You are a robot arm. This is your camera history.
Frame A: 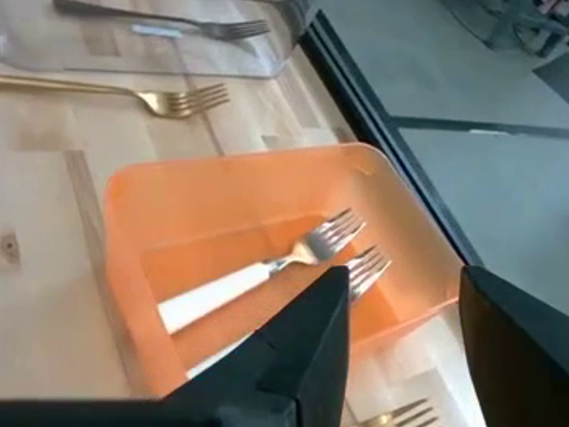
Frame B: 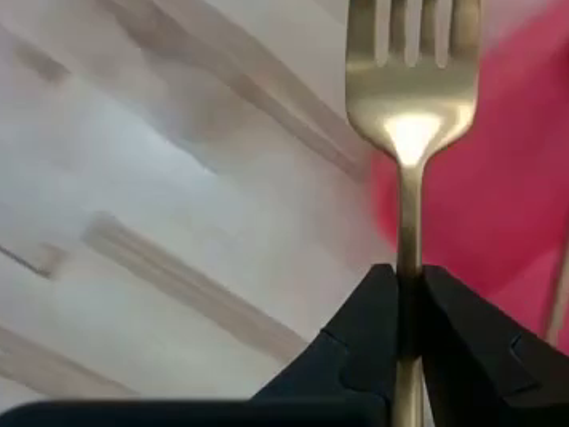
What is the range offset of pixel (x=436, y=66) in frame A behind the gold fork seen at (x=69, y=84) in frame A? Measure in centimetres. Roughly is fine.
222 cm
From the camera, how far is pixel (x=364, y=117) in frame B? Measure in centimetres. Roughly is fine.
10 cm
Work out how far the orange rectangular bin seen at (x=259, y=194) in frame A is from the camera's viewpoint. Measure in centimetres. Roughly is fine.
35 cm
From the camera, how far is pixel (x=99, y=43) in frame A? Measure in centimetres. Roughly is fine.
42 cm
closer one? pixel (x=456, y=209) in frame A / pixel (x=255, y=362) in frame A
Pixel (x=255, y=362) in frame A
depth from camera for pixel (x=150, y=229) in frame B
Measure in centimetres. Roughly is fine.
25 cm
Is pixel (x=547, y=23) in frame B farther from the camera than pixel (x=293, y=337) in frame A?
Yes
